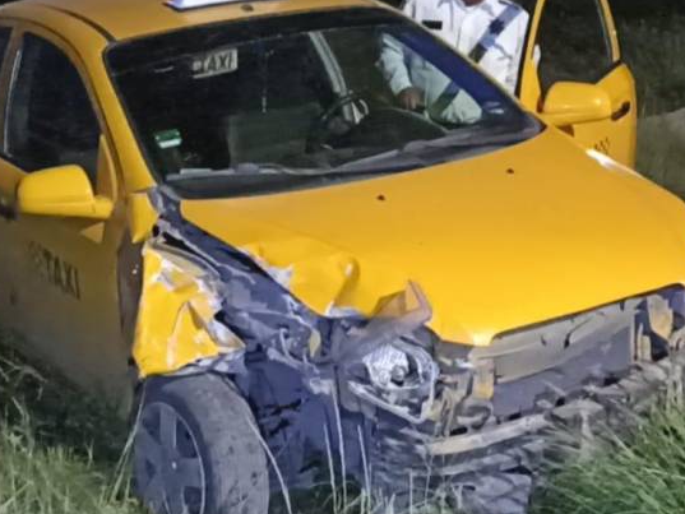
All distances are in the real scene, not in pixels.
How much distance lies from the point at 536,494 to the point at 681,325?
641mm

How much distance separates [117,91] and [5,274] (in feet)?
2.93

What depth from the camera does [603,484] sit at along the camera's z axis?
11.0ft

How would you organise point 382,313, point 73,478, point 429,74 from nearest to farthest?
point 382,313
point 73,478
point 429,74

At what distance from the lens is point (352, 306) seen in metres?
3.37

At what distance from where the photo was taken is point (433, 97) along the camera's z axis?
15.1ft

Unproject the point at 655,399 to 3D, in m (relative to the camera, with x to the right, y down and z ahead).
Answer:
(0.86, 0.39, 3.50)

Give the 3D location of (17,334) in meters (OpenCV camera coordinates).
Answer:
(-1.18, 0.28, 4.59)

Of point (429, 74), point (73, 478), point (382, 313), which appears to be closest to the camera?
point (382, 313)

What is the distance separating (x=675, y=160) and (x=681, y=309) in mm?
3789

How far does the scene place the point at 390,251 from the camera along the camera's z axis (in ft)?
11.5

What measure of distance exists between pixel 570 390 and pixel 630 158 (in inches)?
79.8

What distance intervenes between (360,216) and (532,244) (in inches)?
19.9

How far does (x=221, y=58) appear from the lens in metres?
4.33

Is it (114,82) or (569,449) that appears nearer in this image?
(569,449)

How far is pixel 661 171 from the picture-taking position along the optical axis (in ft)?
22.6

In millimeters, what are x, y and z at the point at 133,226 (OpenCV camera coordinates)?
(-625, -92, 3782)

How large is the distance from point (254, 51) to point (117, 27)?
48 cm

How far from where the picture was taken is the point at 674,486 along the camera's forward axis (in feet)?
11.1

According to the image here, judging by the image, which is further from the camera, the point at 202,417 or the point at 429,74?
the point at 429,74

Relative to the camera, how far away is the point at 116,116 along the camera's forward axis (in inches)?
158

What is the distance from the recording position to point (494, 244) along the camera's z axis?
3.56 metres

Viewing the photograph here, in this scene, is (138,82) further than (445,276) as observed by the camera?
Yes
